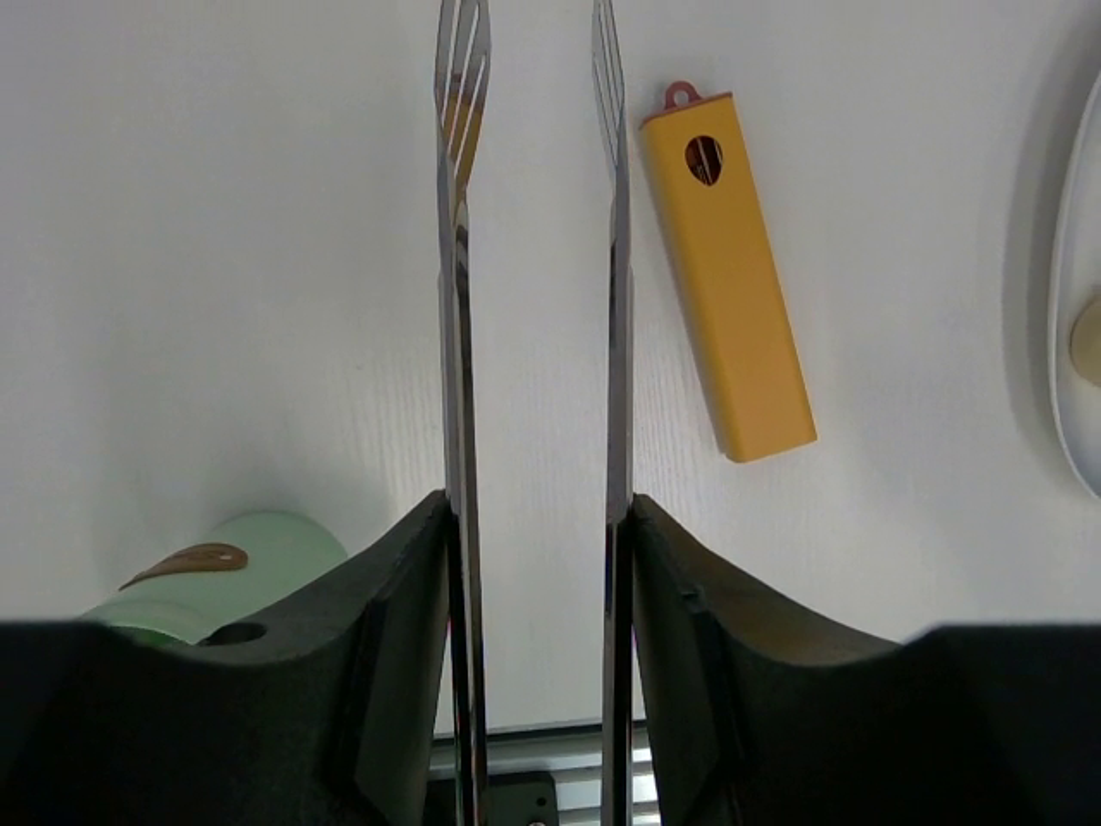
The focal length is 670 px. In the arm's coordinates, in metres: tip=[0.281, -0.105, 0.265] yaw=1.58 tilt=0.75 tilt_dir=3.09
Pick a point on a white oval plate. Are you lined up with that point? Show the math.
White oval plate: pixel (1069, 288)
Where the gripper would land if lowered straight down: (524, 402)
Gap right in the picture ≈ 0.327 m
Gap up in the picture ≈ 0.074 m
Picture right, in the arm's axes = (cos(yaw), sin(yaw)) = (cos(1.58), sin(1.58)) = (-0.009, 1.000)
Picture up, in the arm's axes = (-sin(yaw), cos(yaw)) = (-1.000, -0.009)
Move = gap right * picture right + gap up * picture up = 0.327 * (-0.009, 1.000) + 0.074 * (-1.000, -0.009) = (-0.077, 0.326) m
Target = tip + move = (0.281, -0.105) + (-0.077, 0.326) = (0.204, 0.221) m
Distance to move = sqrt((-0.077)^2 + 0.326^2) = 0.335 m
Lined up (within 0.02 m)? 0.335 >= 0.02, so no
